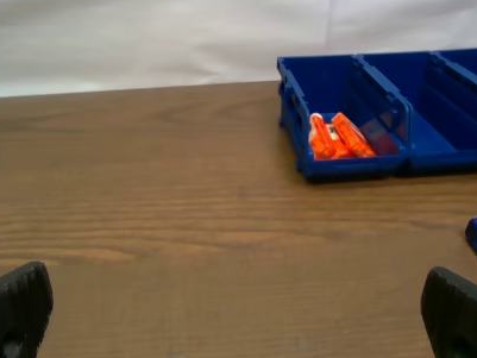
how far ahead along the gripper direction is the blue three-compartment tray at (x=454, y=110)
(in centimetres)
Approx. 35.0 cm.

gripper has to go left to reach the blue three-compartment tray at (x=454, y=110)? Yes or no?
No.

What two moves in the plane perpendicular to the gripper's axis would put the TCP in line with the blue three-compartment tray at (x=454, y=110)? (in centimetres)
23.3 cm right, then 8.1 cm down.

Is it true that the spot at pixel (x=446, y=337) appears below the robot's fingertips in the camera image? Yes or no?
Yes.

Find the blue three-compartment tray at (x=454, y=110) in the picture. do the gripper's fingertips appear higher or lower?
Lower.

